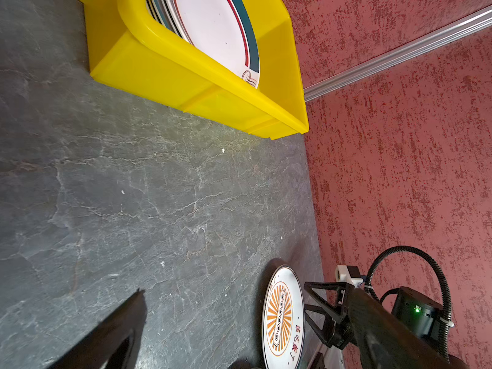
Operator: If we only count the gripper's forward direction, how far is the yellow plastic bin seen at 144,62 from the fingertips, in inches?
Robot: I'd say 5.1 in.
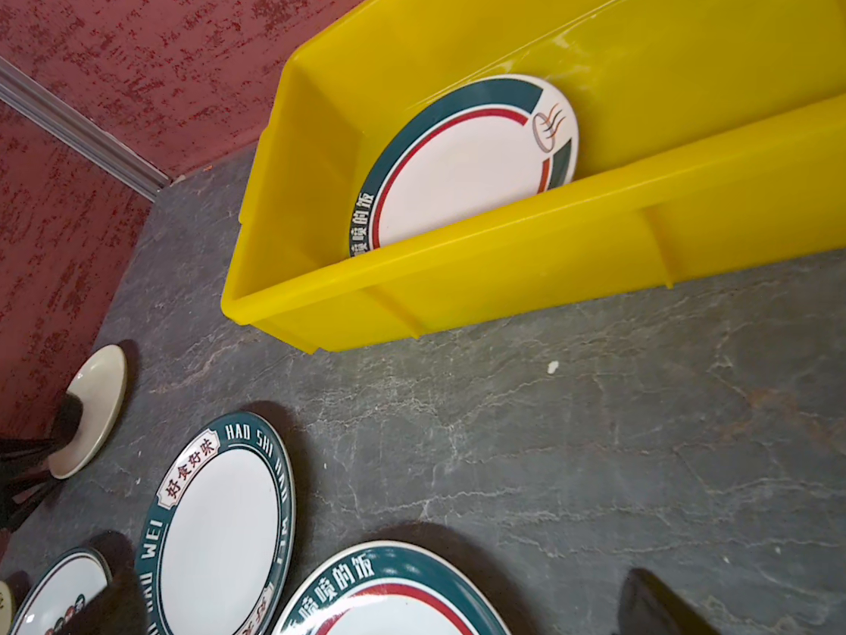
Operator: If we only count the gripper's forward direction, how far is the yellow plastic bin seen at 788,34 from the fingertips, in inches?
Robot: I'd say 9.8 in.
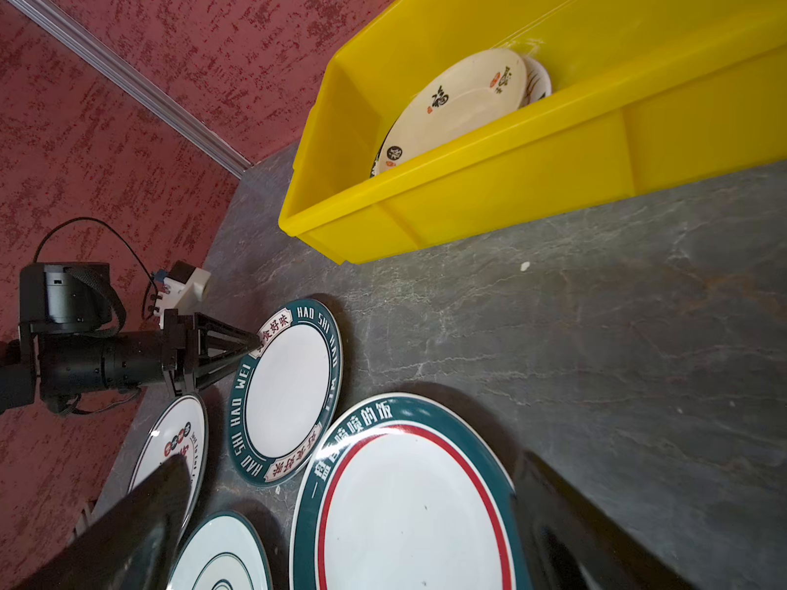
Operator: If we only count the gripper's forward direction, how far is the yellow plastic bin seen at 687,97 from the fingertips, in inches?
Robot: I'd say 4.4 in.
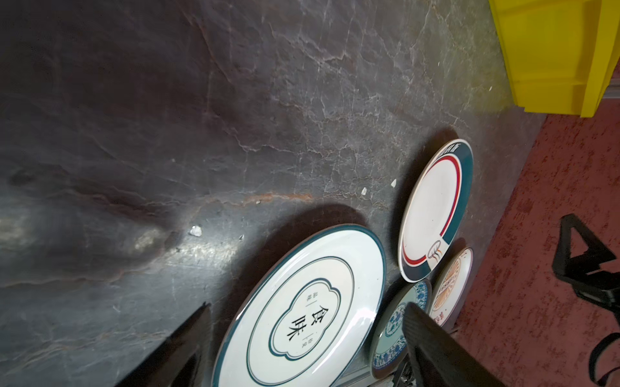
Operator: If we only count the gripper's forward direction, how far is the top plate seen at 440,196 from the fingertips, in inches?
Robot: I'd say 8.1 in.
